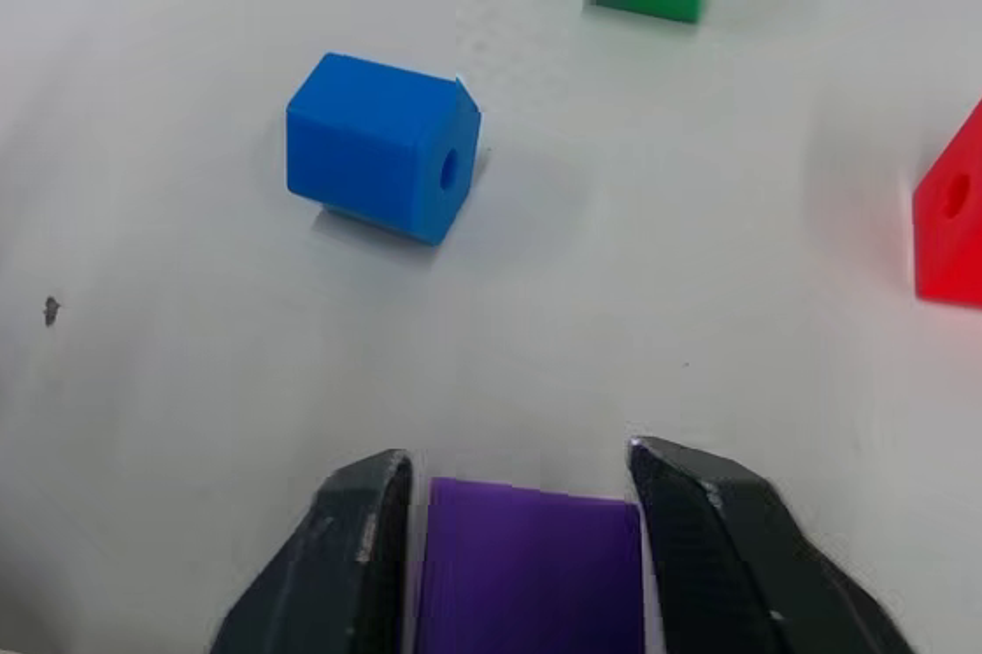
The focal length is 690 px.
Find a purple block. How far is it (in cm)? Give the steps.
Pixel: (530, 598)
Edges: (419, 590), (642, 610)
Span in the image = √((642 - 419)² + (610 - 590)²) = 224 px
True span ≈ 2.9 cm
Distance from the camera = focal length × true span / span in the image = 690 × 2.9 / 224 = 8.9 cm
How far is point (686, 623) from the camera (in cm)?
7.8
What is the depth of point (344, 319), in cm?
14.1
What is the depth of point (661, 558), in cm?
8.6
